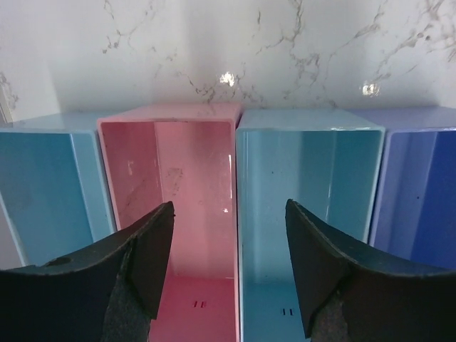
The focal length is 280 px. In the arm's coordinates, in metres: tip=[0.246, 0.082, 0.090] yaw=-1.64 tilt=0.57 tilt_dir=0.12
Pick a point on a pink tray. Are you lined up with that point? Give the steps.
Pink tray: pixel (168, 152)
Spot straight below the gripper: (230, 202)
Gap right in the image ~ -0.060 m
Gap up in the image ~ 0.008 m
Image right, in the arm's axes = (cos(yaw), sin(yaw)) = (cos(-1.64), sin(-1.64)) = (-0.069, -0.998)
Image up, in the arm's axes = (-sin(yaw), cos(yaw)) = (0.998, -0.069)
Move = gap right * image right + gap up * image up = -0.060 * (-0.069, -0.998) + 0.008 * (0.998, -0.069) = (0.012, 0.059) m
Goal = tip + move = (0.246, 0.082) + (0.012, 0.059) = (0.258, 0.141) m
Length of the move = sqrt(0.012**2 + 0.059**2) = 0.060 m
Lined up (within 0.02 m)? 0.060 >= 0.02, so no
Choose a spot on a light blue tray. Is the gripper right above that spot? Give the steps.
Light blue tray: pixel (315, 158)
Spot straight below the gripper: (230, 202)
Gap right in the image ~ 0.058 m
Gap up in the image ~ 0.006 m
Image right, in the arm's axes = (cos(yaw), sin(yaw)) = (cos(-1.64), sin(-1.64)) = (-0.069, -0.998)
Image up, in the arm's axes = (-sin(yaw), cos(yaw)) = (0.998, -0.069)
Move = gap right * image right + gap up * image up = 0.058 * (-0.069, -0.998) + 0.006 * (0.998, -0.069) = (0.002, -0.058) m
Goal = tip + move = (0.246, 0.082) + (0.002, -0.058) = (0.248, 0.024) m
Length of the move = sqrt(0.002**2 + (-0.058)**2) = 0.058 m
Lined up (within 0.02 m)? 0.058 >= 0.02, so no
